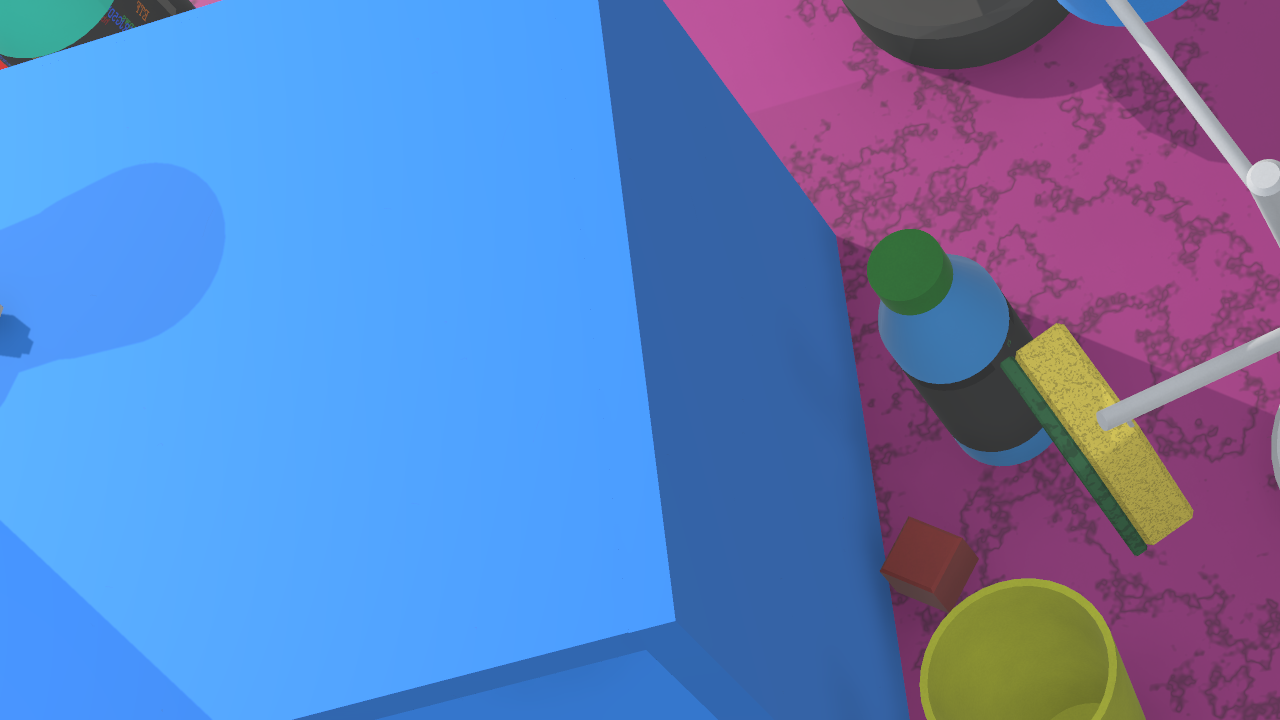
Of the two, the bottle located at 955,344 and the point at 681,15, which is closest to the camera?
That would be the bottle located at 955,344.

What's the 3D distance the point at 177,7 to the bottle located at 955,344 (m)?
Looks like 0.41 metres.

Please compare the point at 773,63 and the sponge located at 1093,449 and say which is nearer to the camera.
The sponge located at 1093,449 is the nearer one.

Give the depth of the block located at 929,564 relative to the camera. I need it in m.
Depth: 1.60 metres.

At what distance from the camera does the point at 849,649 appear (m)?
About 1.54 metres from the camera.

Identify whichever of the point at 177,7 and the point at 162,627 lies farther from the camera.
The point at 177,7 is farther.

Tell me how far it is between the point at 849,649 and the block located at 929,564. I need it in m.
It's about 0.07 metres.

Range to the point at 807,213 (m)?
Estimated at 1.67 metres.

